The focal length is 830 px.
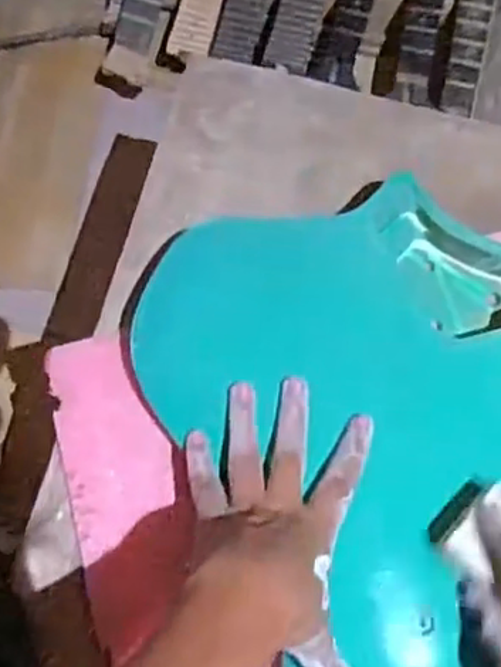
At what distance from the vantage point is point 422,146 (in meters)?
0.687

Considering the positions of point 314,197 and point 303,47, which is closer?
point 314,197

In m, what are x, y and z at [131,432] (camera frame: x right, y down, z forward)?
(-0.084, 0.069, 0.593)

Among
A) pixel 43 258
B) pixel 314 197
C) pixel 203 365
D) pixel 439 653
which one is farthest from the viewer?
pixel 43 258

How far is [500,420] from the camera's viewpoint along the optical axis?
1.895 ft

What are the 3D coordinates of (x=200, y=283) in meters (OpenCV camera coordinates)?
(-0.036, -0.036, 0.596)

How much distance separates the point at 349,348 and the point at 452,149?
208 millimetres

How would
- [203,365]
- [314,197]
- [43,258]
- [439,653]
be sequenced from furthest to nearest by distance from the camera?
[43,258], [314,197], [203,365], [439,653]

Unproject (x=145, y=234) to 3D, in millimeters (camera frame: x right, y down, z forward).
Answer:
(-82, -77, 645)

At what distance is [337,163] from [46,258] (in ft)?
1.720

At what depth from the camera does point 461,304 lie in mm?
625

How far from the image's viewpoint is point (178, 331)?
586 mm

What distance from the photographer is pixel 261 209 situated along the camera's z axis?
2.149 feet

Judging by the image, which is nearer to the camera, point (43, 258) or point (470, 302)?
point (470, 302)

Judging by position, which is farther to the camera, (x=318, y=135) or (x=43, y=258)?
(x=43, y=258)

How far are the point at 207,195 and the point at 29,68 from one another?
24.95 inches

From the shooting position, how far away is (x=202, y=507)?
20.75 inches

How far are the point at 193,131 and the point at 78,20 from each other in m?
0.592

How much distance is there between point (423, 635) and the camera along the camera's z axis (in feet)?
1.744

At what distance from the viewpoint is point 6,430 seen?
1.014 metres

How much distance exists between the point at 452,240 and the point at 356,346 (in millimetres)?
106

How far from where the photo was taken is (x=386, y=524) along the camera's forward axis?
0.568 meters

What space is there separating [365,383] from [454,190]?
187mm
